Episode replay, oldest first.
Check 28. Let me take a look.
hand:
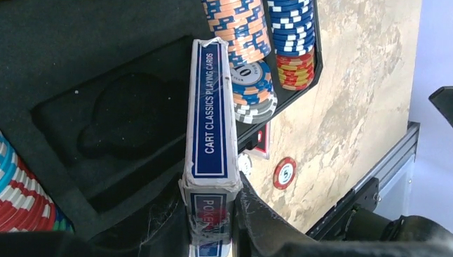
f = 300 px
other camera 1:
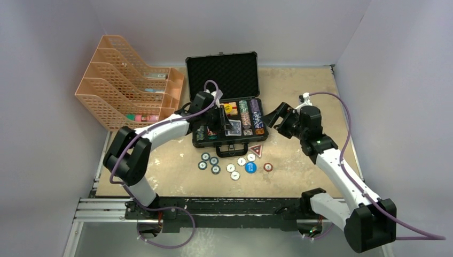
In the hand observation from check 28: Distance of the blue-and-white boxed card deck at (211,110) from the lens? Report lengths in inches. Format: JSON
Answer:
{"value_in": 4.9}
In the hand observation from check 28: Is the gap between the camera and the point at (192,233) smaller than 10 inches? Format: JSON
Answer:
{"value": true}
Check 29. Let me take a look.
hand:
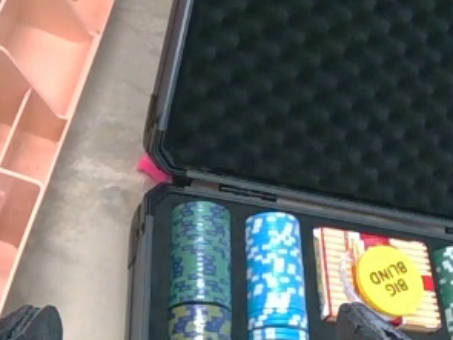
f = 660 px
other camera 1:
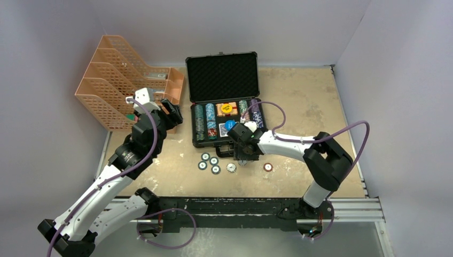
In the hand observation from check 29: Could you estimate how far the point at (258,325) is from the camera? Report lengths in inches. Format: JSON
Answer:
{"value_in": 15.7}
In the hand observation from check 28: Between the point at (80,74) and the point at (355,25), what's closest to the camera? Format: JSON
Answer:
{"value": "point at (80,74)"}
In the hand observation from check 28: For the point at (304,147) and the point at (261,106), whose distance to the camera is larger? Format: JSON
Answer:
{"value": "point at (304,147)"}
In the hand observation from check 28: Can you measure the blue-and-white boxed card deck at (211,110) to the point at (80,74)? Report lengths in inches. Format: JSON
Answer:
{"value_in": 2.5}
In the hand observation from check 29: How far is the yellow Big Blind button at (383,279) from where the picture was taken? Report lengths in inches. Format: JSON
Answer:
{"value_in": 17.0}
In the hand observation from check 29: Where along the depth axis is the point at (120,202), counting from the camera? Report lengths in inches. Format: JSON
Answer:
{"value_in": 18.7}
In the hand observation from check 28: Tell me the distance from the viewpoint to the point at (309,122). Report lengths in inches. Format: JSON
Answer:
{"value_in": 14.5}
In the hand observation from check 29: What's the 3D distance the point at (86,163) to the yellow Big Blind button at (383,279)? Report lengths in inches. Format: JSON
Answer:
{"value_in": 8.8}
